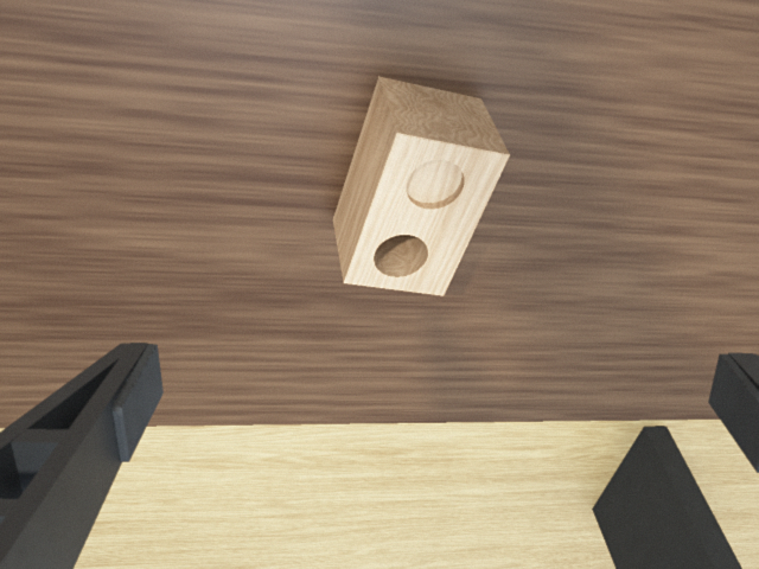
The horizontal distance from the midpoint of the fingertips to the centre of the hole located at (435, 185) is 90 millimetres.
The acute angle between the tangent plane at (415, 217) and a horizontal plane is 0 degrees.
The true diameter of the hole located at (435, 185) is 25 millimetres.
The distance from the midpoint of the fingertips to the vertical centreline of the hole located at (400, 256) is 121 millimetres.
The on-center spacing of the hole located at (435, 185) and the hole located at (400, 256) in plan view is 40 millimetres.
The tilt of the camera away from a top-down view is 43 degrees.
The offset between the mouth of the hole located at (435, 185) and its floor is 5 millimetres.
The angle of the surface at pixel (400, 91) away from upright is 0 degrees.
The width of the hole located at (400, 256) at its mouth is 25 millimetres.
